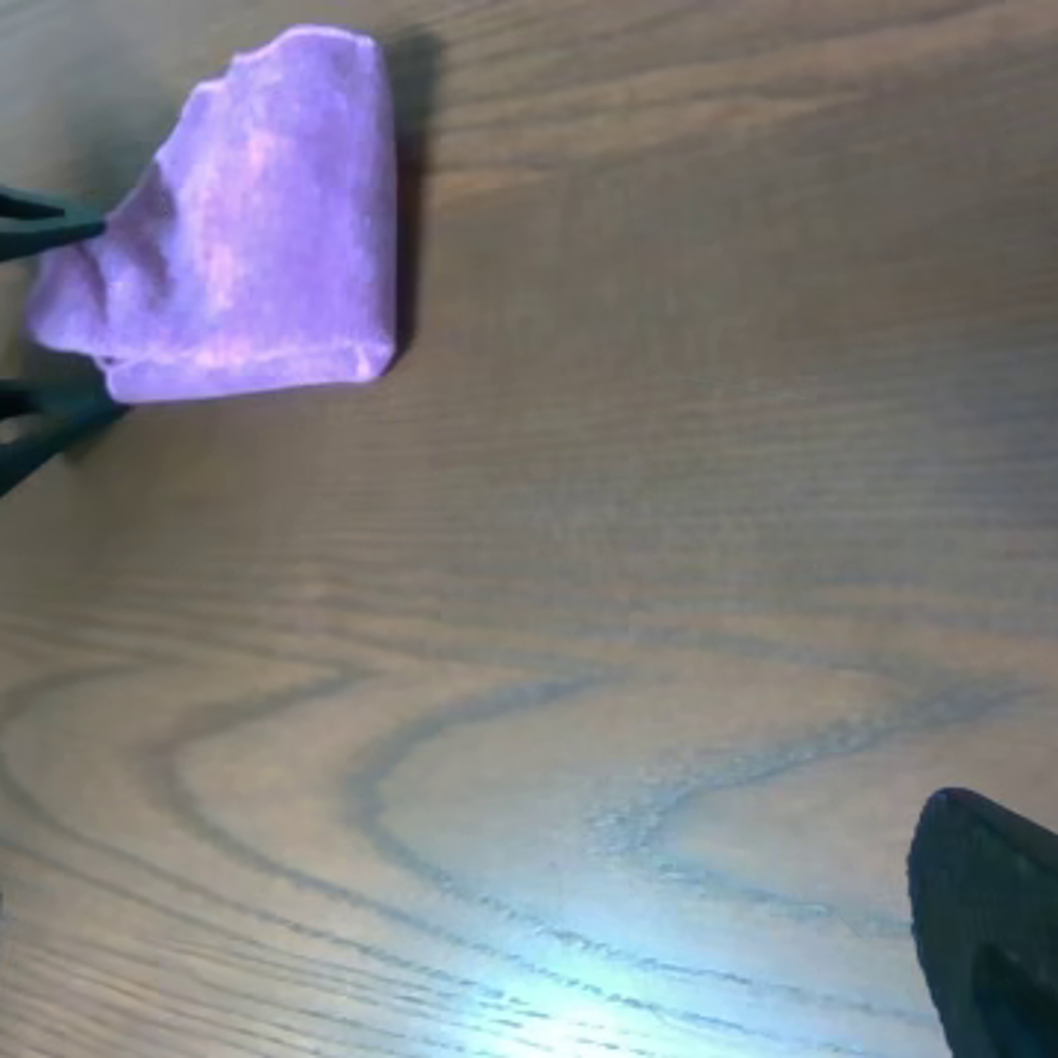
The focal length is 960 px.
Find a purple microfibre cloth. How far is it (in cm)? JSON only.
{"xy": [221, 298], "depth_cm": 36.6}
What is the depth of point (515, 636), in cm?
30.6
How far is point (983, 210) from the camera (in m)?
0.264
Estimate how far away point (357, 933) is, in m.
0.311
